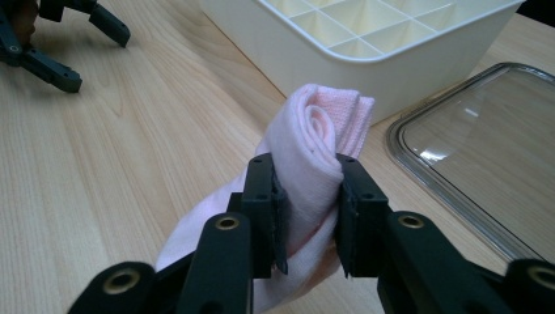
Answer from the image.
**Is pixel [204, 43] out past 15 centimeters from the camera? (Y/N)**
Y

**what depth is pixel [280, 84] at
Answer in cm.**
25.1 centimeters, roughly.

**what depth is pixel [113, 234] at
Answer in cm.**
The depth is 18.0 centimeters.

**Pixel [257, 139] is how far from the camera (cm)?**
Approximately 23.0 centimeters.

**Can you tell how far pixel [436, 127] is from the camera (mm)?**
Looks like 236 millimeters.

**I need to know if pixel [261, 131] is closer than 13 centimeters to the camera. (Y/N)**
N

